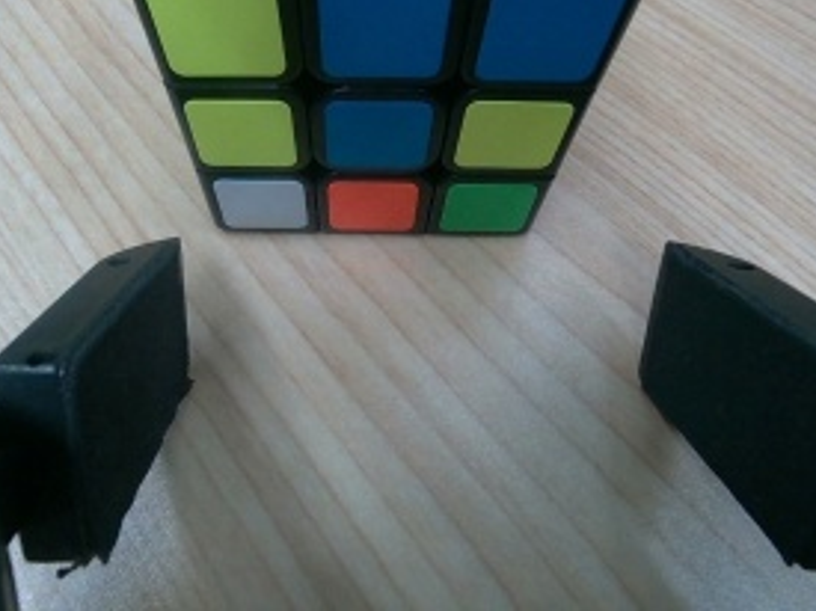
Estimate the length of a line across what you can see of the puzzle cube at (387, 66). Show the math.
Physical size ≈ 4.8 cm
Endpoints: (161, 66), (603, 66)
Size in pixels = 603 - 161 = 442 px
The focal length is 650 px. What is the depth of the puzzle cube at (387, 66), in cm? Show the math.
Depth = focal length · physical size / size in pixels = 650 · 4.8 / 442 = 7.1 cm
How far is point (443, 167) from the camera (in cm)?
8.6
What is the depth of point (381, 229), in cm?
11.1
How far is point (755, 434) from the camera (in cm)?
7.0
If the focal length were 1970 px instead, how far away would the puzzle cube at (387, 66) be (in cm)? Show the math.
Depth = focal length · physical size / size in pixels = 1970 · 4.8 / 442 = 21.4 cm
